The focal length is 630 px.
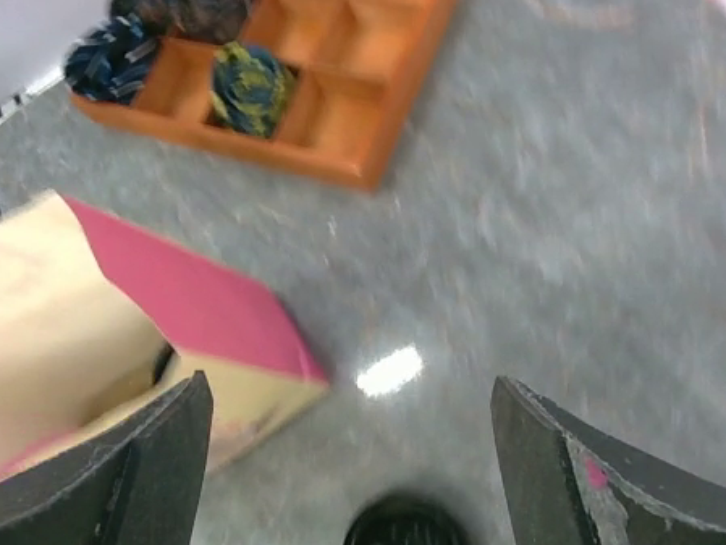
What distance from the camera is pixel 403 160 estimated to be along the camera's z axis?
1.931ft

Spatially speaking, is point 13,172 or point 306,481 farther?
point 13,172

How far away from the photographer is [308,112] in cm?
60.9

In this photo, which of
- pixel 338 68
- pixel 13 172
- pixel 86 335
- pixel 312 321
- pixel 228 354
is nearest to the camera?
pixel 228 354

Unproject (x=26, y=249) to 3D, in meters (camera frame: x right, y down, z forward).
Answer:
(-0.188, -0.013, 0.351)

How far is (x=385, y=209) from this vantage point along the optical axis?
22.71 inches

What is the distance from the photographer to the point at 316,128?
62.2 cm

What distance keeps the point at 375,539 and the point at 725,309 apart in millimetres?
312

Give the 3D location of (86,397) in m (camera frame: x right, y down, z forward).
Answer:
(-0.243, 0.109, 0.547)

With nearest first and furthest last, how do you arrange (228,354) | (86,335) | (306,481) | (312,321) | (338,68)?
(228,354) < (86,335) < (306,481) < (312,321) < (338,68)

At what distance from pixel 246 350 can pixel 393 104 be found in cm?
28.2

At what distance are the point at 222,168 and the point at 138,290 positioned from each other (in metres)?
0.346

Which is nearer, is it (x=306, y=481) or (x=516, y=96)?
(x=306, y=481)

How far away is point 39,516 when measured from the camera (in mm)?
72

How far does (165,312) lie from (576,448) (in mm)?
263

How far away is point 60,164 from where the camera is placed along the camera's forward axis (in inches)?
27.71

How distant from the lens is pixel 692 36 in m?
0.555

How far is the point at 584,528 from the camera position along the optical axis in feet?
0.307

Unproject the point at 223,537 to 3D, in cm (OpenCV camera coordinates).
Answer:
(-11.6, 22.1, 51.3)

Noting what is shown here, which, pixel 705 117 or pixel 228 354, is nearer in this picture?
pixel 228 354

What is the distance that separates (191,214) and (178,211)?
0.016 m

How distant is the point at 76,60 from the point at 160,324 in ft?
1.488

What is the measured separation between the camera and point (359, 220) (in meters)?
0.580
